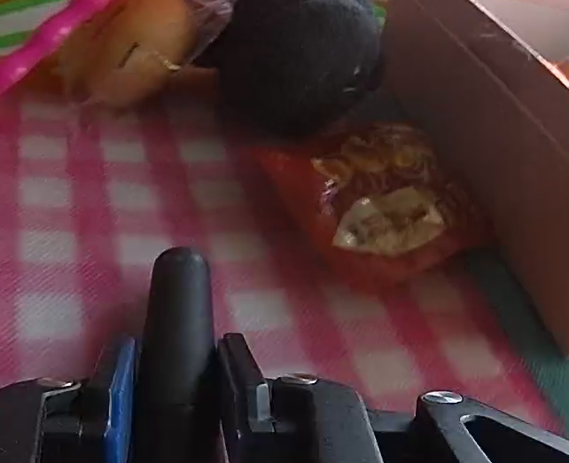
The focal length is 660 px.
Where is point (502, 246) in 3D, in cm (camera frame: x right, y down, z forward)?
(8.2, 0.6, 24.1)

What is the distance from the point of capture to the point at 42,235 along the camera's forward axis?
0.196 meters

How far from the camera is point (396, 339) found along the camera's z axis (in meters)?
0.200

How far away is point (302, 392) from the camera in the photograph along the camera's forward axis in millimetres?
106

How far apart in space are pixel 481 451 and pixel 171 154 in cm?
18.9

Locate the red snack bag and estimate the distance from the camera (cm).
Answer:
[372,196], 22.5 cm

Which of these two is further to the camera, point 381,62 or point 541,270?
point 381,62

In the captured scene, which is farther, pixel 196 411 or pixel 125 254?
pixel 125 254

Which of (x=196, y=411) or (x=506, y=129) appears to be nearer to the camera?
(x=196, y=411)

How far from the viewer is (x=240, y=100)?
10.12 inches

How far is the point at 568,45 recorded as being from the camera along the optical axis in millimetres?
357

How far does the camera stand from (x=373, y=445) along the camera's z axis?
0.279ft

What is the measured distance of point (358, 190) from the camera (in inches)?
8.89

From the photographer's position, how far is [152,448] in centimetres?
11.9

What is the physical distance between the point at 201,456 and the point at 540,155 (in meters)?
0.158

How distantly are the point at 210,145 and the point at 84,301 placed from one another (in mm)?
98

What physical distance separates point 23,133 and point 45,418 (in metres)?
0.172

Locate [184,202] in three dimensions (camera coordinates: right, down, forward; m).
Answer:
(-0.034, -0.010, 0.228)
